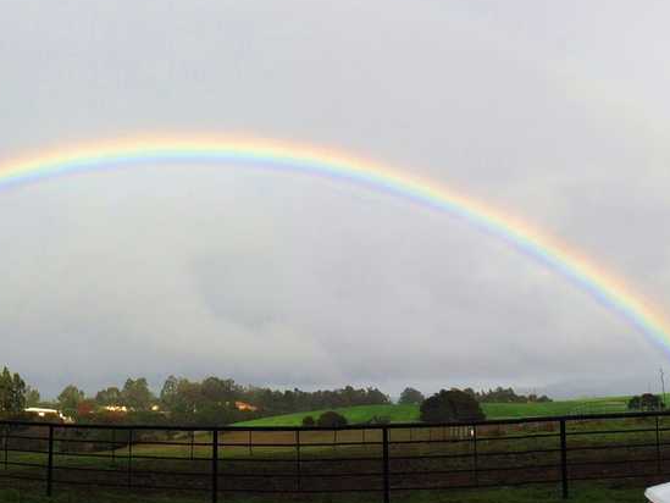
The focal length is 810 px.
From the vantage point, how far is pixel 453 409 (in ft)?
198

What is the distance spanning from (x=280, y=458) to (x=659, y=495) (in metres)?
15.0

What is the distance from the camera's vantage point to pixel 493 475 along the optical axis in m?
23.7

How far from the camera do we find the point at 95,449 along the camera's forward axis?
60.9 feet

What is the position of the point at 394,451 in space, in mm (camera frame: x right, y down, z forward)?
(2435, 8602, 35166)

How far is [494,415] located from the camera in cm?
7552

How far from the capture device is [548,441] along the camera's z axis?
1426 inches

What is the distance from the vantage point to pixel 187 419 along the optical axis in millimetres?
76267

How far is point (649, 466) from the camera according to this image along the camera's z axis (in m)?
20.7

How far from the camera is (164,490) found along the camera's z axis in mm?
16421

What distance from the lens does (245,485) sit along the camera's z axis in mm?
19754

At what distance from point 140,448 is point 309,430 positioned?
16.7m

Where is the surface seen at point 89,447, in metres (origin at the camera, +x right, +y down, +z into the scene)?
(-7.45, 5.99, 23.53)

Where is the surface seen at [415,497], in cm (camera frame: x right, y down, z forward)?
(149, 474, 1578)

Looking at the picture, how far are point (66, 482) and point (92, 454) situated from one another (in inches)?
31.3
